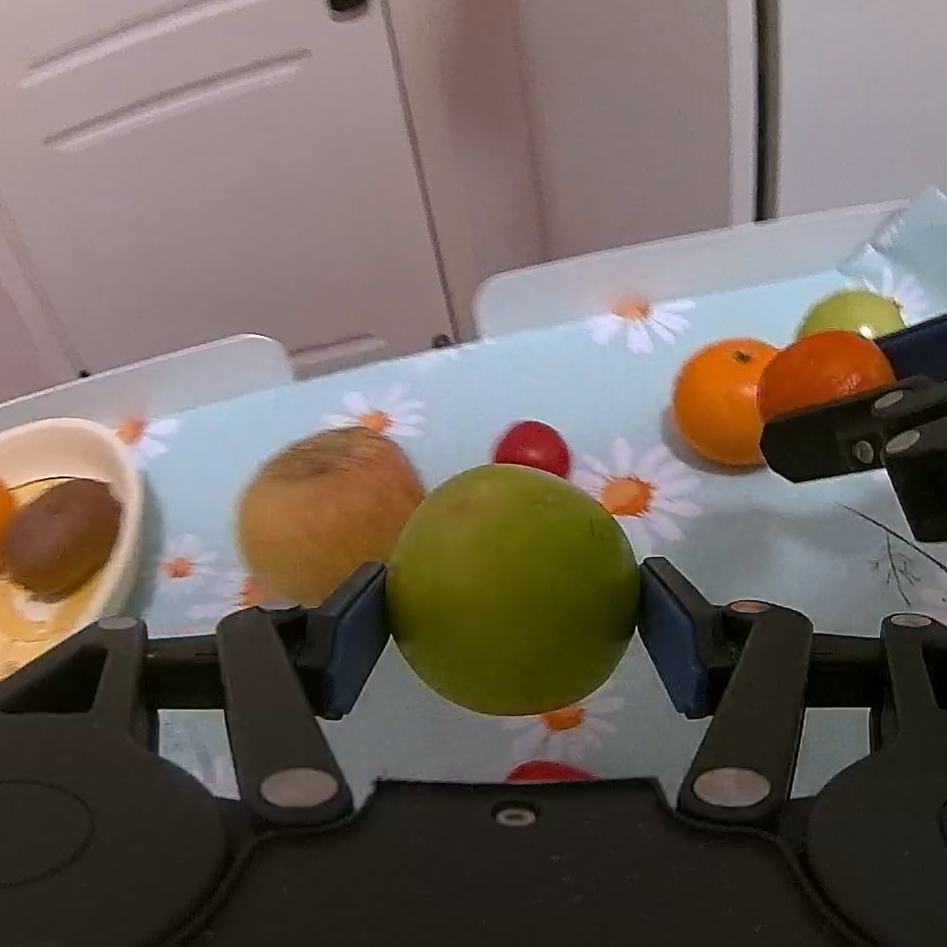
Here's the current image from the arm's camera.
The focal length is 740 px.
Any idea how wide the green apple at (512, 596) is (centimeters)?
4.7

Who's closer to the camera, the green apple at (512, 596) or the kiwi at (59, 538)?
green apple

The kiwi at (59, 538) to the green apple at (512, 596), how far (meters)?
0.257

